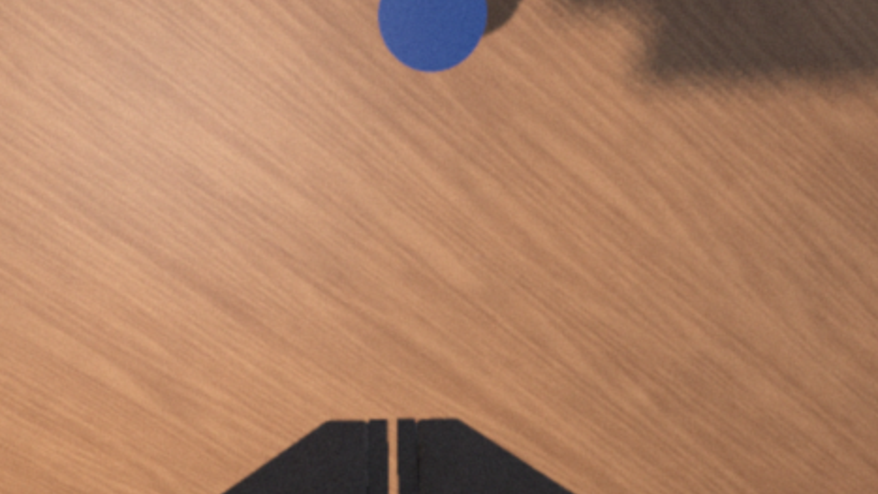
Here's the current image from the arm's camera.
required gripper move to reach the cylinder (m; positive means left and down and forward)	-0.013, -0.029, 0.147
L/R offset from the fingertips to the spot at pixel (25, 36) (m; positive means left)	0.120
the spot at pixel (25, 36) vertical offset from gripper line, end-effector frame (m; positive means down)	-0.018
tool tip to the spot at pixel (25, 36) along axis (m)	0.181
